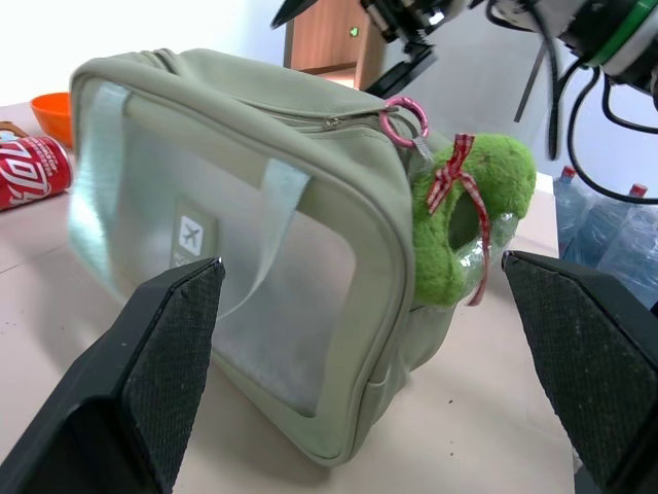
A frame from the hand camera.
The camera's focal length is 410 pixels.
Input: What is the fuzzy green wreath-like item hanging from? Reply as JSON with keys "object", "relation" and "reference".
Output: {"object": "fuzzy green wreath-like item", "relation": "hanging from", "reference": "pink ring on the bag"}
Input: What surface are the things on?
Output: They are on a pale, light-coloured tabletop.
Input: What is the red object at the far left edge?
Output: A red soda can
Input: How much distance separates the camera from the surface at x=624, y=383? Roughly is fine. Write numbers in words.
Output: six centimetres
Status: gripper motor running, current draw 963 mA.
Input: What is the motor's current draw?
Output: 963 mA
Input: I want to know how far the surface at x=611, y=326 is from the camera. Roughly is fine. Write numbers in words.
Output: seven centimetres
